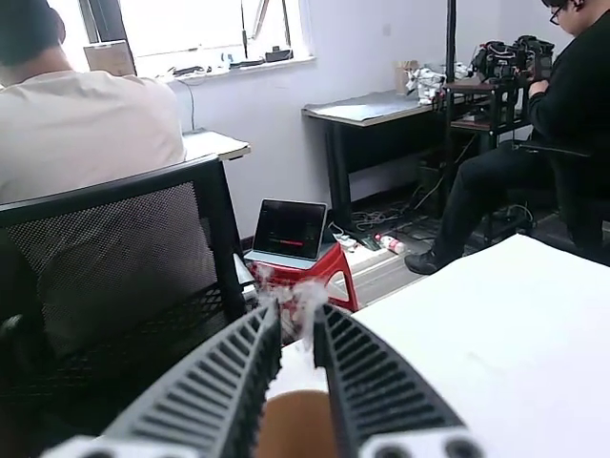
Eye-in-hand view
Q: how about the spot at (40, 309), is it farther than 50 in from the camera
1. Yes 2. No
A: 2
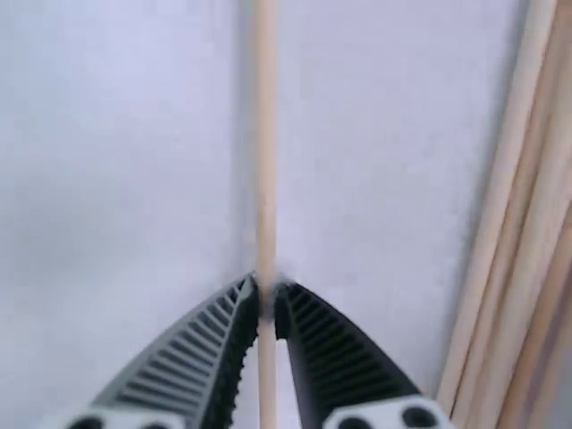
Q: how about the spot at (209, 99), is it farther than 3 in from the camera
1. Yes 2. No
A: 1
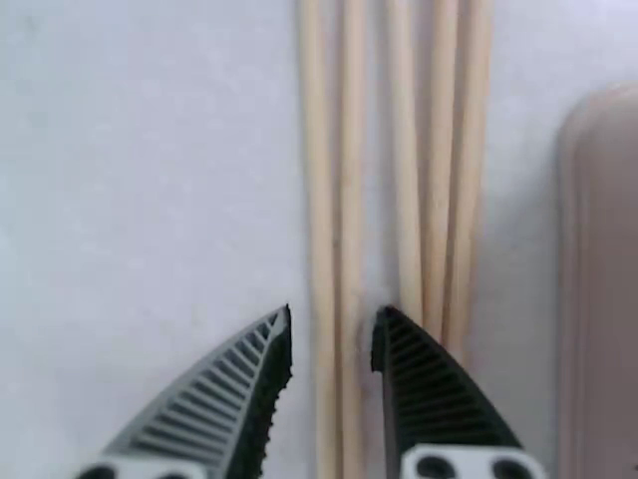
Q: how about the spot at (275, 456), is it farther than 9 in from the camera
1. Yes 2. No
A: 2
